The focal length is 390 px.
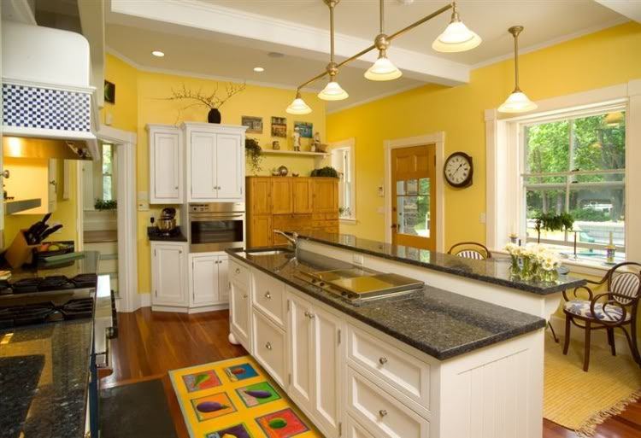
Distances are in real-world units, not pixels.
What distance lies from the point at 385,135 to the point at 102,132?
12.3ft

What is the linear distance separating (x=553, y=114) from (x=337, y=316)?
3.45 metres

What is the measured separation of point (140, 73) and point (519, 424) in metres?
5.04

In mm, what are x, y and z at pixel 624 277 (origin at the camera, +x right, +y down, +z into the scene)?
(2625, 502, 3346)

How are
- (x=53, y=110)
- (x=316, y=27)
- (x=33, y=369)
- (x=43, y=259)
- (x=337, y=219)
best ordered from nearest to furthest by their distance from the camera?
(x=33, y=369) < (x=53, y=110) < (x=43, y=259) < (x=316, y=27) < (x=337, y=219)

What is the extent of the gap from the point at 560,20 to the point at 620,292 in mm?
2425

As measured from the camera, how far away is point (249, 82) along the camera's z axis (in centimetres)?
524

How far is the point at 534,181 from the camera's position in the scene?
4.26 metres

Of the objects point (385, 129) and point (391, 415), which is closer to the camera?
point (391, 415)

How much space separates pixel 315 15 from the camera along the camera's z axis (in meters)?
3.23

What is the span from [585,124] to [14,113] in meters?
4.44

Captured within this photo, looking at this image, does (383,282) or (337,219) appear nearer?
(383,282)

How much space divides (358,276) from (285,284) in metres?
0.47

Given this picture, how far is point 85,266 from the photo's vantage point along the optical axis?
2.82m

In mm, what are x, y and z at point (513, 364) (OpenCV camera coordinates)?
(783, 590, 1572)

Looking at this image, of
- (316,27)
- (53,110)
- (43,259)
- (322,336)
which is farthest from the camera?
(316,27)

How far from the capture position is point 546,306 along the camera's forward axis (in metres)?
1.67

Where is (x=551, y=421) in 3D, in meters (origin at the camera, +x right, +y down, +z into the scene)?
(1.44, 1.26, 2.41)

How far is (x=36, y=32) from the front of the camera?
1386mm

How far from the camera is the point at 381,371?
1.60 m

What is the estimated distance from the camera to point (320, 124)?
19.1 feet

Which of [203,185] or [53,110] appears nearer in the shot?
[53,110]

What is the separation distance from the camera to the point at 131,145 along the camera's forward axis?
4.54 meters
